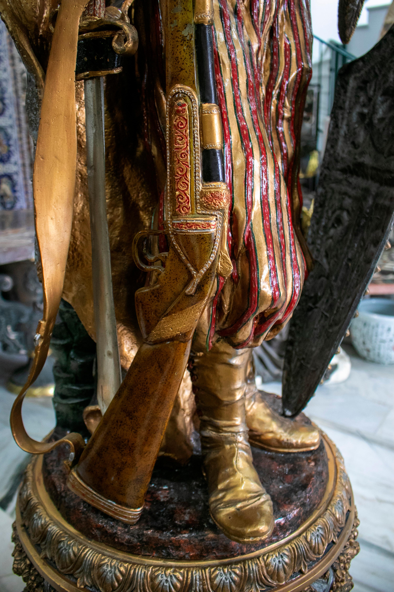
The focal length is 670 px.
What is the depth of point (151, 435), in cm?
95.0
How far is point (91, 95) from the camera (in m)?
0.94
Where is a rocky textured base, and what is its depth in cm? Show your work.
Location: (189, 506)
Opposite edges: (66, 518), (324, 492)
Apparent size = √((324 − 66)² + (518 − 492)²) = 259 px
True size ≈ 40.5 cm
Distance from the camera = focal length × true size / apparent size = 670 × 40.5 / 259 = 104.8 cm
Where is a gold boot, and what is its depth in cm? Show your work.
Location: (229, 447)
Opposite edges: (213, 347), (245, 541)
Apparent size = √((245 − 213)² + (541 − 347)²) = 197 px
True size ≈ 30.7 cm
Distance from the camera = focal length × true size / apparent size = 670 × 30.7 / 197 = 104.4 cm
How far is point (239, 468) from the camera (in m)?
1.03
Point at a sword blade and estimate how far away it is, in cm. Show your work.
Location: (101, 247)
Opposite edges: (91, 78), (103, 412)
Apparent size = √((103 − 91)² + (412 − 78)²) = 334 px
True size ≈ 49.8 cm
Distance from the camera = focal length × true size / apparent size = 670 × 49.8 / 334 = 99.9 cm
